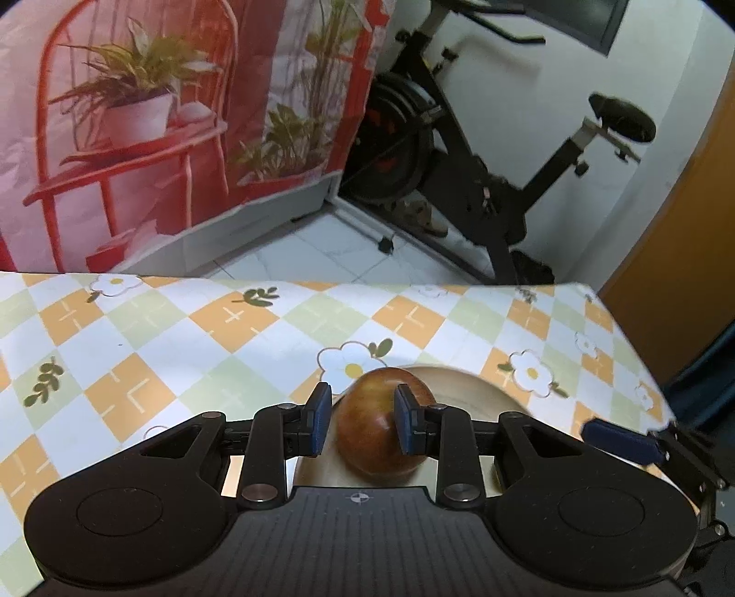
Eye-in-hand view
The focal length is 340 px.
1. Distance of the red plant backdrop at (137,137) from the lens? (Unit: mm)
The red plant backdrop at (137,137) has a depth from the camera of 479 mm.
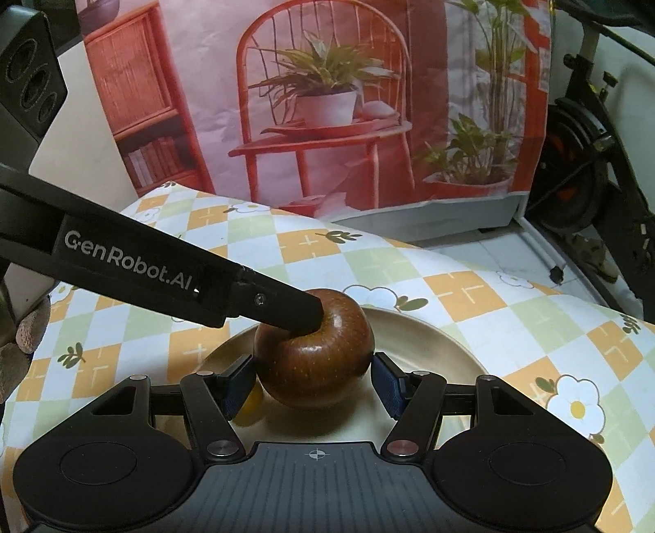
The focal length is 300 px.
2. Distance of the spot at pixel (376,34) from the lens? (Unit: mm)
The spot at pixel (376,34) has a depth from the camera of 510 mm.
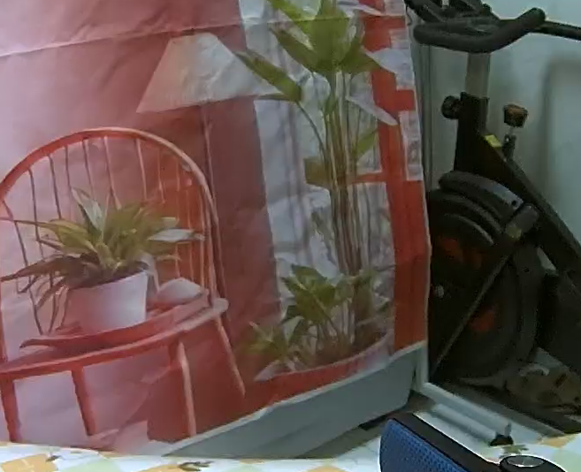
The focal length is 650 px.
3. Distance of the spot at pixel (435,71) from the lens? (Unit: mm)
The spot at pixel (435,71) has a depth from the camera of 1465 mm.
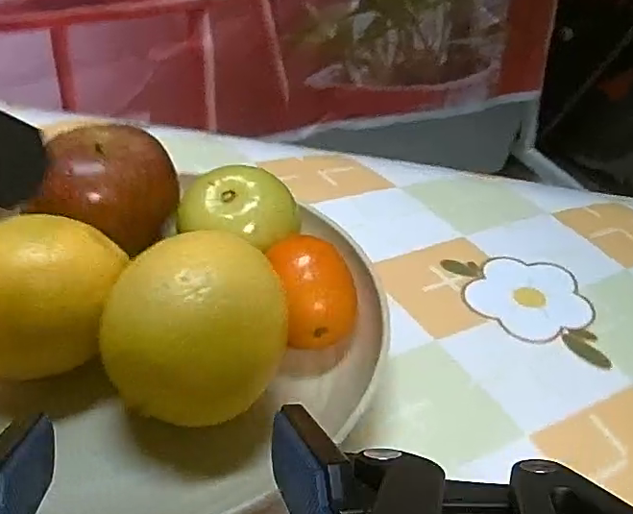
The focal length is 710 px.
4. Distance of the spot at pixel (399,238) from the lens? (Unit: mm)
The spot at pixel (399,238) has a depth from the camera of 329 mm.
